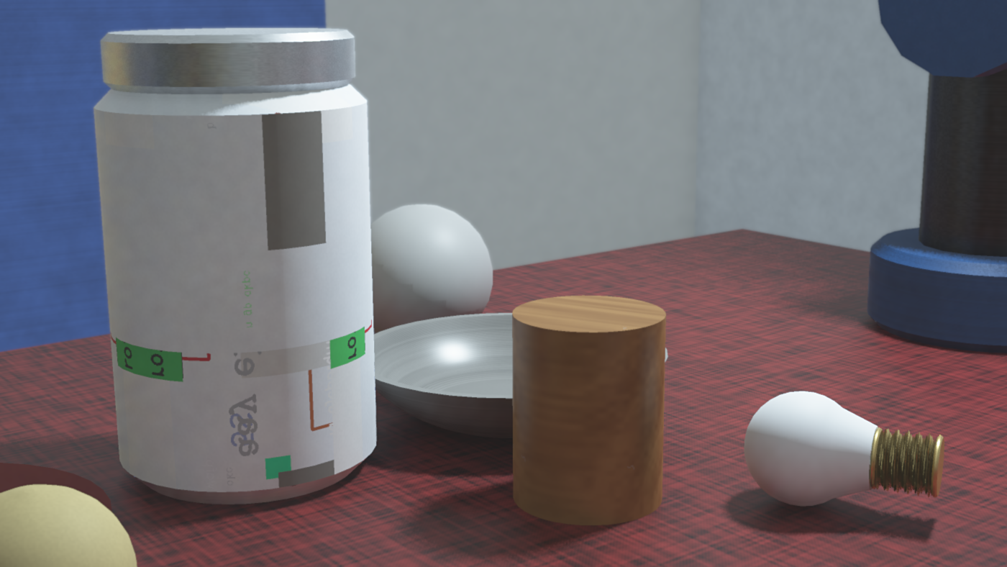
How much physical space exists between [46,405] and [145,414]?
0.11 m

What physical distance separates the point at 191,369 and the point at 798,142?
4.00 meters

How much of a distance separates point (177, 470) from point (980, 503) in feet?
0.72

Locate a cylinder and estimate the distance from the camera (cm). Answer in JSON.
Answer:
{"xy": [588, 409], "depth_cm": 34.1}

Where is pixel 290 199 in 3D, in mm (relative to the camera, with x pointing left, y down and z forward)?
(56, -22, 345)

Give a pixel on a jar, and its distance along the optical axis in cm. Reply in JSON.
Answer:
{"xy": [237, 260], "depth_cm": 34.3}

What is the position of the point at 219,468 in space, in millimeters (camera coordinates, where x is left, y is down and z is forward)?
(77, 50, 355)

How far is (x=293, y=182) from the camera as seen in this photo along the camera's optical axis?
13.58 inches

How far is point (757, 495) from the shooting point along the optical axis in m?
0.37

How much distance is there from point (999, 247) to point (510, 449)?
231mm

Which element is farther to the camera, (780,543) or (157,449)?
(157,449)

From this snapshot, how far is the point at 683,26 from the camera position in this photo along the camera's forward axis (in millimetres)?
4463

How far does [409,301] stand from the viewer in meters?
0.49

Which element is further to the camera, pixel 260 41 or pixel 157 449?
pixel 157 449

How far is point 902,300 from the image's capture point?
525mm

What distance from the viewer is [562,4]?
4.17m

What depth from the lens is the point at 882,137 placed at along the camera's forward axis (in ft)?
12.80

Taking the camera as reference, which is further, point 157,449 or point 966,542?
point 157,449

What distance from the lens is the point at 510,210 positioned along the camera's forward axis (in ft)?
13.79
